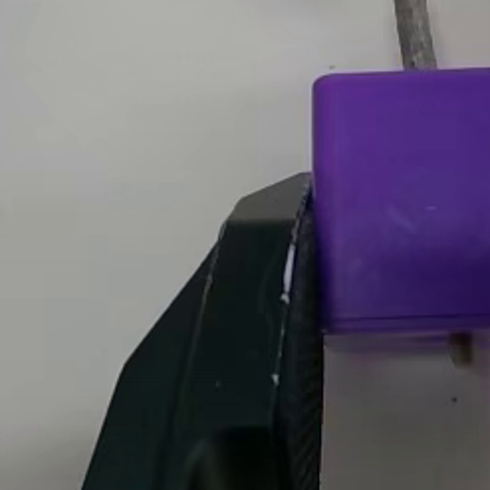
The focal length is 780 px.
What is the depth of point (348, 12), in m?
0.115
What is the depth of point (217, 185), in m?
0.107
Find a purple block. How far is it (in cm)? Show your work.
Pixel: (443, 167)
Endpoints: (443, 70), (454, 329)
Span in pixels = √((454 − 443)² + (329 − 70)²) = 259 px
Real span ≈ 2.9 cm
Depth = focal length × real span ÷ span in pixels = 780 × 2.9 ÷ 259 = 8.7 cm
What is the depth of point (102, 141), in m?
0.110
